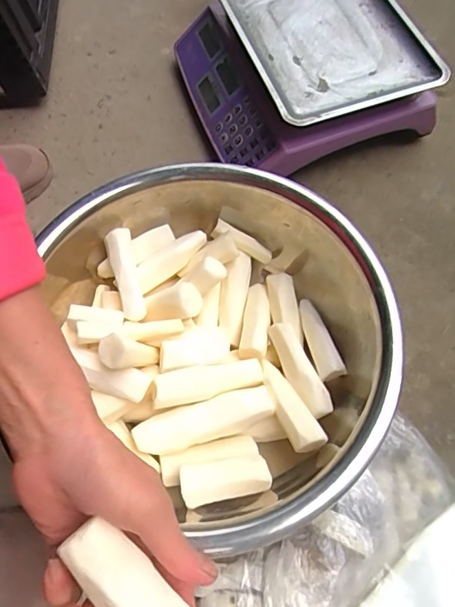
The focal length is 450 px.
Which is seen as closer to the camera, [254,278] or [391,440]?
[391,440]

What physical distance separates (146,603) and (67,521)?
0.062m

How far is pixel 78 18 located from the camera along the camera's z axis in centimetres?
65.9

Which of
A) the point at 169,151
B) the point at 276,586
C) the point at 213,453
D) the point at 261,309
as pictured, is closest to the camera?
the point at 276,586

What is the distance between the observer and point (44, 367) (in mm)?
256

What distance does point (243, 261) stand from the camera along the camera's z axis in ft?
1.618

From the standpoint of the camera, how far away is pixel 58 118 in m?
0.605

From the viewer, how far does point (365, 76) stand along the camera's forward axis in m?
0.509

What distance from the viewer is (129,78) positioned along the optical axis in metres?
0.621

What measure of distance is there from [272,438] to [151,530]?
21.3cm

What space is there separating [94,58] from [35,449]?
1.952ft

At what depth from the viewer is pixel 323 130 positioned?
1.610 ft

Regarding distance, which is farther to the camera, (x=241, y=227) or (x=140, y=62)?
(x=140, y=62)

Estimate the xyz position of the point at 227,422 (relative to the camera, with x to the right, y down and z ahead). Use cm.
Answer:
(0.0, 10.7, 40.9)

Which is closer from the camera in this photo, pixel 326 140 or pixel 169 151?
pixel 326 140

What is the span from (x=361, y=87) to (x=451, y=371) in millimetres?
334

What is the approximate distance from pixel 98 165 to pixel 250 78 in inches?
8.91

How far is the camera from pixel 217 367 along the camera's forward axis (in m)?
0.434

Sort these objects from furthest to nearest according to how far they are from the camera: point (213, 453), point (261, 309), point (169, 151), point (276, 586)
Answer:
point (169, 151) → point (261, 309) → point (213, 453) → point (276, 586)

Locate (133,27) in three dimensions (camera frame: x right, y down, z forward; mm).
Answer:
(-143, -422, 659)

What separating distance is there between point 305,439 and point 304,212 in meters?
0.216

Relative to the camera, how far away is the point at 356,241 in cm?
42.0

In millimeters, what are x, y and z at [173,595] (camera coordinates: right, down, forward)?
(-29, 155, 246)
